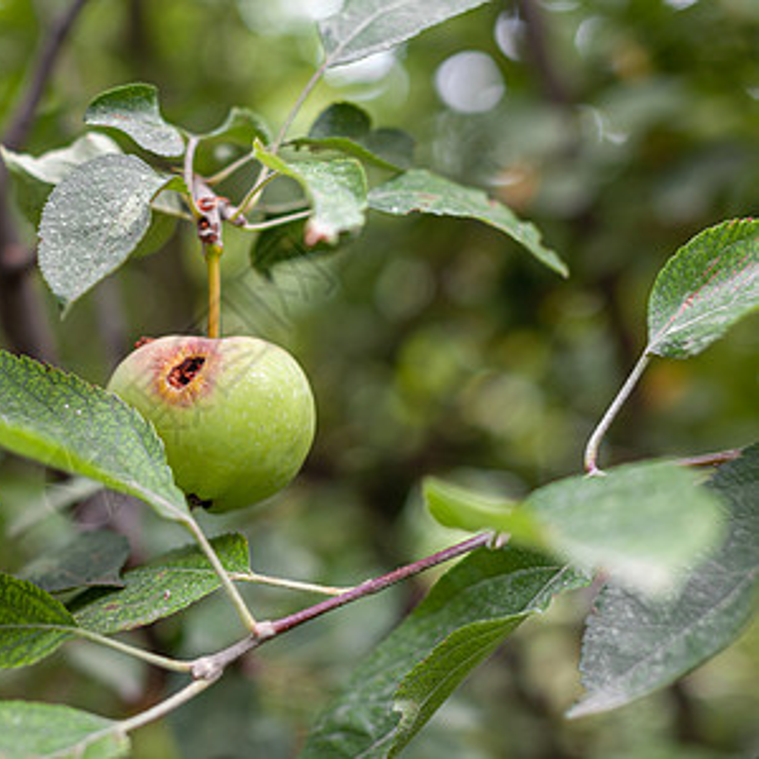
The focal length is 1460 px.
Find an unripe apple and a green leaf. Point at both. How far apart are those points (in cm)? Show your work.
Unripe apple: pixel (223, 413), depth ≈ 27.6 cm
Green leaf: pixel (24, 408), depth ≈ 26.4 cm
Gap across the image ≈ 3.7 cm
Depth gap = 27.6 - 26.4 = 1.2 cm
Distance = sqrt(gap across the image^2 + depth gap^2) = sqrt(3.7^2 + 1.2^2) = 3.9 cm
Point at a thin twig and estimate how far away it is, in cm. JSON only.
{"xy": [332, 603], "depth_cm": 26.8}
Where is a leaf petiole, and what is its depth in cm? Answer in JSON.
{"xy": [610, 416], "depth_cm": 27.7}
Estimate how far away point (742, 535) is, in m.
0.256
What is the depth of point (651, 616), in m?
0.251
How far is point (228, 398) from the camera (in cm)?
27.5
